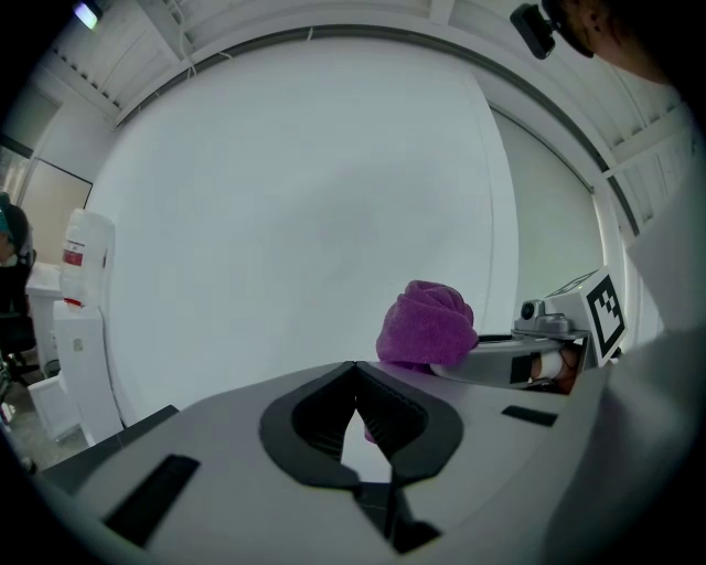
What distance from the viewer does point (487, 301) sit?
316 millimetres

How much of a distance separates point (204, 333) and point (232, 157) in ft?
1.579

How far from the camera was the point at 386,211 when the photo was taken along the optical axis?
32.8 cm

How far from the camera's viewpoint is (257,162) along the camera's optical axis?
340 millimetres

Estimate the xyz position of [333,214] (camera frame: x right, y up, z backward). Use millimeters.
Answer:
(-41, 140, -328)

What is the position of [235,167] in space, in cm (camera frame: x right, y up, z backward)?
(-31.9, 31.2, -34.1)

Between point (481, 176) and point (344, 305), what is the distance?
0.490m

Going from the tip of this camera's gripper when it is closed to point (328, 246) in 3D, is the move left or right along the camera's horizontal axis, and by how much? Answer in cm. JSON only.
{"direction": "left", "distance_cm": 5.8}

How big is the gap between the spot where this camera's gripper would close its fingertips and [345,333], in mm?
208

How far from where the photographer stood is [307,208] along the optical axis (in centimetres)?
32.9

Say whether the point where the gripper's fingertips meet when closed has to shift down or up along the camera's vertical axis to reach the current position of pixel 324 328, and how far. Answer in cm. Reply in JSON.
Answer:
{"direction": "down", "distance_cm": 3.6}

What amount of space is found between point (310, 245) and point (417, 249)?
0.217m

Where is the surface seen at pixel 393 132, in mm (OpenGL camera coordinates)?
(104, 392, -344)

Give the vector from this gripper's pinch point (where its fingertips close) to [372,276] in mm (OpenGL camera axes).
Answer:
(28, 65, -209)

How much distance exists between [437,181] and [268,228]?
0.400 m

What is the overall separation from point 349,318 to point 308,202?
10.11 inches

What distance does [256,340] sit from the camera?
31.0 cm

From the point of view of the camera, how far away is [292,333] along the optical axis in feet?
1.022

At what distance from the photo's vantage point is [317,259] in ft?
1.054

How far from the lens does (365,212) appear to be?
32.8 cm

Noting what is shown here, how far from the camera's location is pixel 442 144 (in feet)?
1.125

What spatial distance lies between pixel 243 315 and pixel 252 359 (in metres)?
0.097
